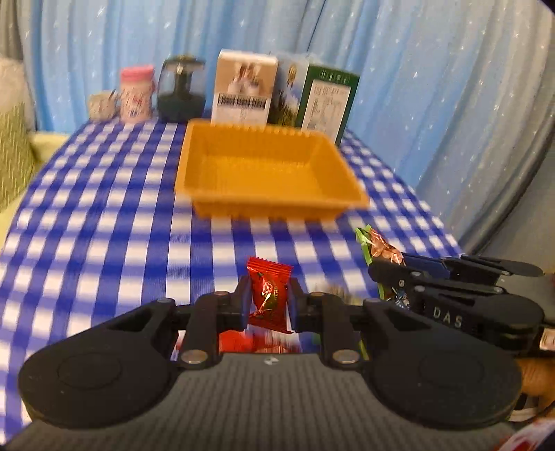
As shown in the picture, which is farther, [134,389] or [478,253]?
[478,253]

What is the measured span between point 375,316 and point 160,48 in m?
0.95

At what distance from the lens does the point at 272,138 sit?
0.47 metres

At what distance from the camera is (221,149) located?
1.521 feet

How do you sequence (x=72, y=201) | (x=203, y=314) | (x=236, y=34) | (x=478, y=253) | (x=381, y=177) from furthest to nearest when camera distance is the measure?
(x=478, y=253), (x=236, y=34), (x=381, y=177), (x=72, y=201), (x=203, y=314)

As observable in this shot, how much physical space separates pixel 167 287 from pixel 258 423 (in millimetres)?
258

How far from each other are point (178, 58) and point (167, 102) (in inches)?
4.52

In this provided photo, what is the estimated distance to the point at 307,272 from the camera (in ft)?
1.06

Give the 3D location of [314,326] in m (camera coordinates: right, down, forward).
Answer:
(0.017, 0.042, 0.095)

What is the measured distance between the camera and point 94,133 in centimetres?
48.9

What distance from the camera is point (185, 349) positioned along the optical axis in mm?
62

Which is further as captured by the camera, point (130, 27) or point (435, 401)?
point (130, 27)

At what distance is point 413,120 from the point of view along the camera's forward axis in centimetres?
81.5

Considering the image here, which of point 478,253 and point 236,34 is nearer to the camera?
point 236,34

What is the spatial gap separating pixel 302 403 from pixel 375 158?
680 millimetres

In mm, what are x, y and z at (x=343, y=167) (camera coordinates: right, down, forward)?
(122, -88, 418)

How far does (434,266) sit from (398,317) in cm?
15.5

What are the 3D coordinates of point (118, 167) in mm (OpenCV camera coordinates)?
(-274, -93, 402)

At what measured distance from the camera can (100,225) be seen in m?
0.31

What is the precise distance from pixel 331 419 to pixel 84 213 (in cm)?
40.0

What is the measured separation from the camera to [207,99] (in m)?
0.71

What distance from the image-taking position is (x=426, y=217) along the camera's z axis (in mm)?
481

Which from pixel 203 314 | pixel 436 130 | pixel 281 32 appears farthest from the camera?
pixel 436 130
